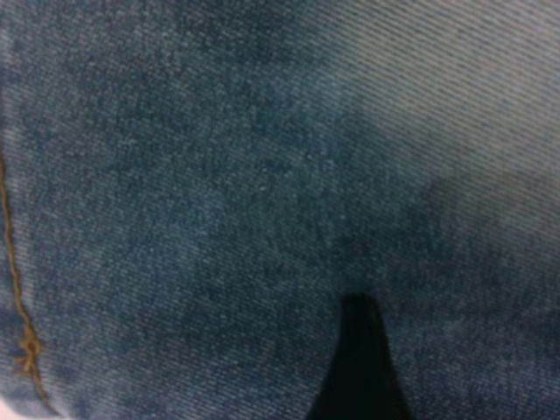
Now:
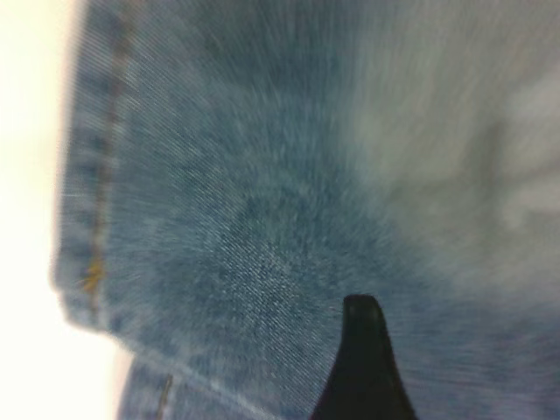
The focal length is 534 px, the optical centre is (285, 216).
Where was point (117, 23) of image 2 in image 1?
out of view
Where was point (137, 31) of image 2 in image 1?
out of view
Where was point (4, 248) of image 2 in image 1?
out of view
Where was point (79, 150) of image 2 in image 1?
out of view
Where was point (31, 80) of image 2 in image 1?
out of view
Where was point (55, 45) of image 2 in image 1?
out of view
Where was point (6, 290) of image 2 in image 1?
out of view
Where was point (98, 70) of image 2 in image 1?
out of view
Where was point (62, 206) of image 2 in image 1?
out of view
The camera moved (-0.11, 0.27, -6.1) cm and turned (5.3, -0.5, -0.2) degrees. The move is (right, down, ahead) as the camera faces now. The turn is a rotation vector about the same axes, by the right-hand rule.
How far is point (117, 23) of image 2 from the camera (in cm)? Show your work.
Match in image 1: out of view, so can't triangulate
Depth ≈ 17.9 cm
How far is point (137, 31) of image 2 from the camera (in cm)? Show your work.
Match in image 1: out of view, so can't triangulate
Depth ≈ 18.0 cm
